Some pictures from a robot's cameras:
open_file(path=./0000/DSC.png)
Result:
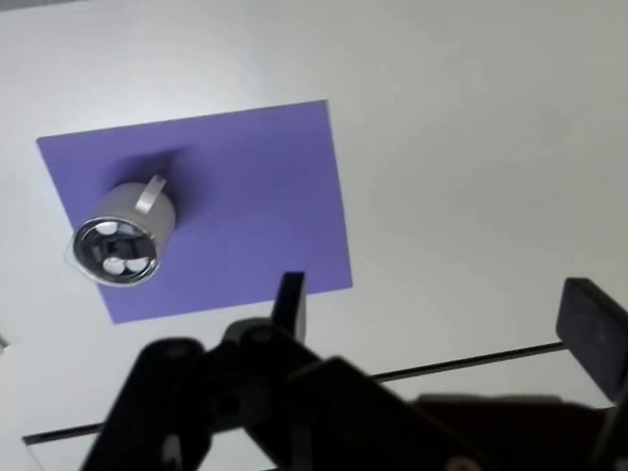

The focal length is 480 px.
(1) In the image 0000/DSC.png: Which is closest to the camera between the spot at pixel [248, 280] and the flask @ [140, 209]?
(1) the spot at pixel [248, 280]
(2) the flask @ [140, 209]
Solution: (2) the flask @ [140, 209]
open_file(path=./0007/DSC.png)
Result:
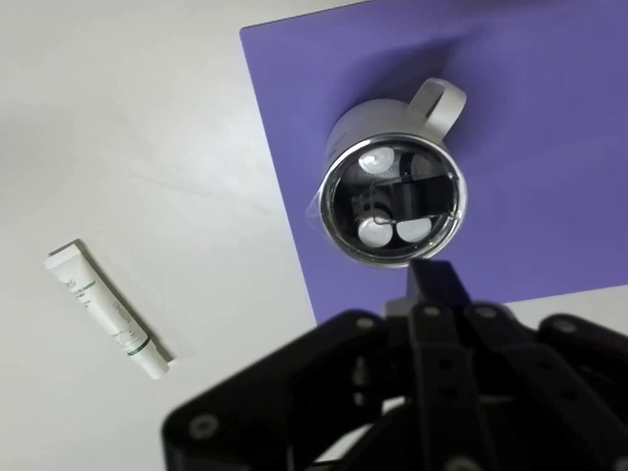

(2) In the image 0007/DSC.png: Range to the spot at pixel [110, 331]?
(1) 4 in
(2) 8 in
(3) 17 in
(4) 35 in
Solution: (3) 17 in
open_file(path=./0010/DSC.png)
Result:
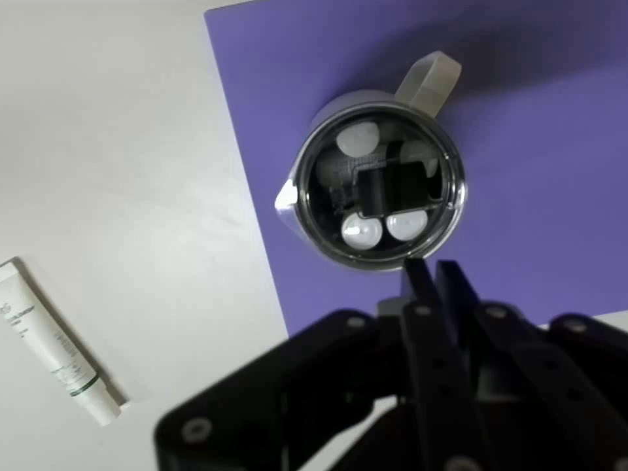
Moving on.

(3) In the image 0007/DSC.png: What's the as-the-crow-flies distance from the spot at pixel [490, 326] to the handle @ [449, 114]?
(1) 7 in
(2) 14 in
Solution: (1) 7 in
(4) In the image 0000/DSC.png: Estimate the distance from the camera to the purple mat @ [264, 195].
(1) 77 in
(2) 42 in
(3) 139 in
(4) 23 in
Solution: (4) 23 in
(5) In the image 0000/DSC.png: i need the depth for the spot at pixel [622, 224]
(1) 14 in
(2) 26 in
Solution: (2) 26 in
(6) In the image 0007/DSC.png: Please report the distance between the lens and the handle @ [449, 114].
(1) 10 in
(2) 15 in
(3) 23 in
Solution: (1) 10 in
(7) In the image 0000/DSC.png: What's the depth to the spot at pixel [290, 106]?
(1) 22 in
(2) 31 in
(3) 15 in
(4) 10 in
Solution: (1) 22 in
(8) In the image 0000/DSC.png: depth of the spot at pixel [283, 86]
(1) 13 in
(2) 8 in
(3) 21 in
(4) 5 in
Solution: (3) 21 in
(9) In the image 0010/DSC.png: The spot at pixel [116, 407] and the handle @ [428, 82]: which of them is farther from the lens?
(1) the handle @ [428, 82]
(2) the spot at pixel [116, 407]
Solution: (2) the spot at pixel [116, 407]
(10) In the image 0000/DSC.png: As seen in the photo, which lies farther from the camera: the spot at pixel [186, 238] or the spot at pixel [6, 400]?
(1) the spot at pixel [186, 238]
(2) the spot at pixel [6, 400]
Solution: (2) the spot at pixel [6, 400]
